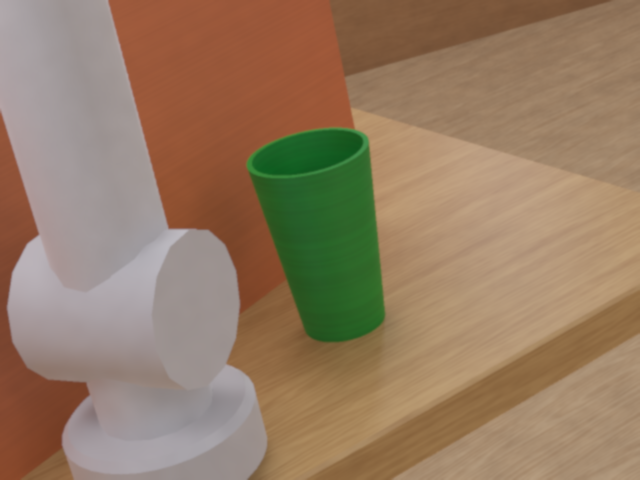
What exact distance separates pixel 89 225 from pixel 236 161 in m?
0.211

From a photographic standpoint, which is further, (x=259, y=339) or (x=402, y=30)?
(x=402, y=30)

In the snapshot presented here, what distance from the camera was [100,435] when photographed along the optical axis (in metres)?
0.613

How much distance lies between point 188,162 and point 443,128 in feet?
7.743

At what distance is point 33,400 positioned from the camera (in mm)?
658

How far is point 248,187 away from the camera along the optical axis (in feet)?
2.517

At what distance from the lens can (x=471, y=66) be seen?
11.218 ft

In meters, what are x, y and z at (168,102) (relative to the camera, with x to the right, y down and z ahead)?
(-0.084, -0.076, 0.708)

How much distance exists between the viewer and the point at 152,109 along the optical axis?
2.294 feet

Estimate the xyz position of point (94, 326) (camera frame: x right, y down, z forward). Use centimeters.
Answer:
(-10.0, 3.8, 56.7)

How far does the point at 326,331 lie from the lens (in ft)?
2.353

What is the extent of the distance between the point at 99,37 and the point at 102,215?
76mm

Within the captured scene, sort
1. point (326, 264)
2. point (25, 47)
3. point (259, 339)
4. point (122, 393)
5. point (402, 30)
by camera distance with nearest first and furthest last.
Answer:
point (25, 47), point (122, 393), point (326, 264), point (259, 339), point (402, 30)

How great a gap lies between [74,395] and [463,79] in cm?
275.1

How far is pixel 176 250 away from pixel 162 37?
176mm

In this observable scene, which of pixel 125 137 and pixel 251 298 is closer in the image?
pixel 125 137

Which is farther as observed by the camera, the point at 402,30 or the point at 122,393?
the point at 402,30

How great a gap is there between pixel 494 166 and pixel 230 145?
0.755ft

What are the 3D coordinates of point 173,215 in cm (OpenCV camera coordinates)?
(-8.2, -1.4, 72.1)

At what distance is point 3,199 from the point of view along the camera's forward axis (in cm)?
62.9

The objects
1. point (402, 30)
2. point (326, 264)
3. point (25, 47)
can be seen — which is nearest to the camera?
point (25, 47)

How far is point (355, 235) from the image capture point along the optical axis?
691 millimetres

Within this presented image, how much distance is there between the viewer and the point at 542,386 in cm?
68.5
